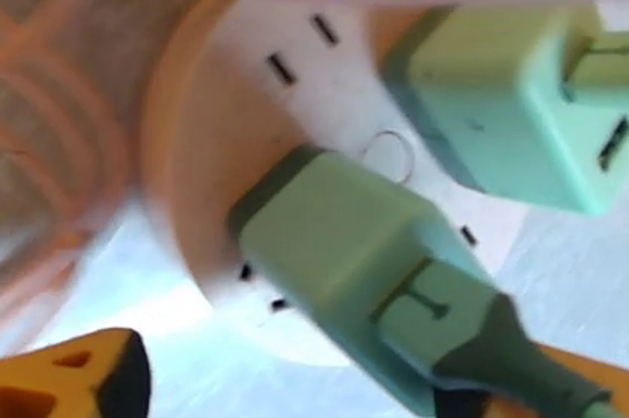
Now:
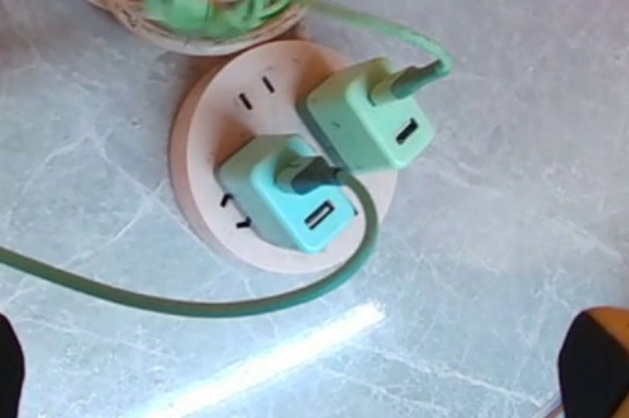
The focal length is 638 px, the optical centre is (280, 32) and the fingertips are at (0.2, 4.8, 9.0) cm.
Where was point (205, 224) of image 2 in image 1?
[212, 308]
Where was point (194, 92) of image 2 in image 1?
[171, 59]
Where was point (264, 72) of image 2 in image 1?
[317, 8]
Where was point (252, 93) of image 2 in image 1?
[293, 52]
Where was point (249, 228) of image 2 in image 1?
[290, 311]
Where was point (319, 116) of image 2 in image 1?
[438, 104]
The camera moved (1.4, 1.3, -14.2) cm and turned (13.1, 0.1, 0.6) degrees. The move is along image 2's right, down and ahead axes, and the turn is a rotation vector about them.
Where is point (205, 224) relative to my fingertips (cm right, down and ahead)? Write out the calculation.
Match in image 1: (212, 308)
Lens distortion: small
Without the rotation = (212, 308) rotated by (-13.1, -0.1, -0.6) degrees = (205, 505)
Shift in y = 505 - 224 = 281 px
Pixels from centre = 505 - 32 = 473 px
Depth = (focal length × move down - pixels from centre × move ahead) / shift = (638 × 1.3 - 473 × (-14.2)) / 281 = (829.4 - (-6716.6)) / 281 = 7546 / 281 = 26.9 cm
Right of the camera ≈ -3.3 cm
Down from the camera ≈ 8.5 cm
From the fingertips = (right, down, depth) - fingertips = (-3.3, 8.5, 26.9) - (0.2, 4.8, 9.0) = (-3.5, 3.7, 17.9) cm
Would closing now pinch that exact spot? no
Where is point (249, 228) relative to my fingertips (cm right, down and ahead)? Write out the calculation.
Match in image 1: (290, 311)
Lens distortion: small
Without the rotation = (290, 311) rotated by (-13.1, -0.1, -0.6) degrees = (294, 508)
Shift in y = 508 - 228 = 280 px
Pixels from centre = 508 - 32 = 476 px
Depth = (focal length × move down - pixels from centre × move ahead) / shift = (638 × 1.3 - 476 × (-14.2)) / 280 = (829.4 - (-6759.2)) / 280 = 7588.6 / 280 = 27.1 cm
Right of the camera ≈ -1.4 cm
Down from the camera ≈ 8.7 cm
From the fingertips = (right, down, depth) - fingertips = (-1.4, 8.7, 27.1) - (0.2, 4.8, 9.0) = (-1.6, 3.9, 18.1) cm
Would closing now pinch that exact spot? no
